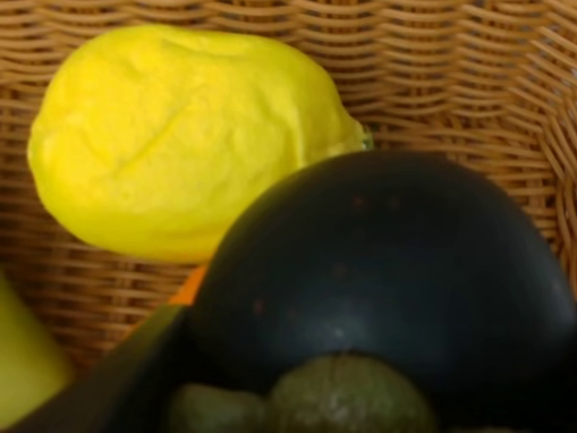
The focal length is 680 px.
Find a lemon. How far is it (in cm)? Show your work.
Location: (164, 126)
Edges: (55, 216), (291, 48)
Apparent size = √((291 - 55)² + (216 - 48)²) = 290 px
Physical size ≈ 7.1 cm
Distance from the camera = focal length × physical size / apparent size = 680 × 7.1 / 290 = 16.6 cm
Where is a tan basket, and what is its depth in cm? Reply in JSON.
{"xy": [550, 58], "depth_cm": 20.1}
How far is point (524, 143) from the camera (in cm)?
21.9
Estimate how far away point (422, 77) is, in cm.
21.2
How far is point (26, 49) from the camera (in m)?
0.206
